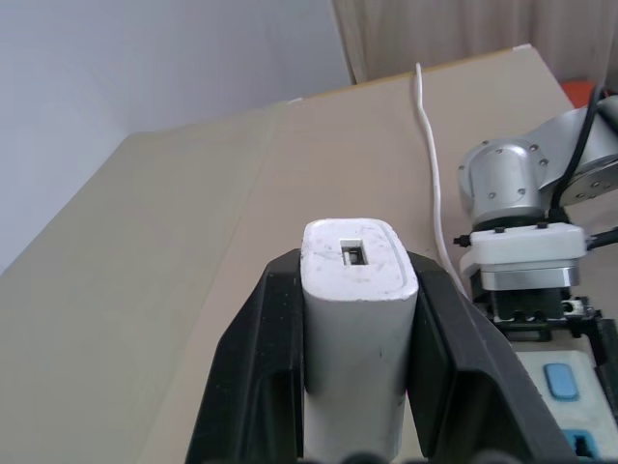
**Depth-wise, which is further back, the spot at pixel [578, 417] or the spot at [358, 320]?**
spot at pixel [578, 417]

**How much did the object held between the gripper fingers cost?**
The photo can't show its price.

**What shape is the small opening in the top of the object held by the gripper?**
The opening is roughly rectangular.

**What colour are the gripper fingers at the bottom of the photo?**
Black

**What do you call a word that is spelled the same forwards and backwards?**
A word that reads the same in both directions is called a palindrome.

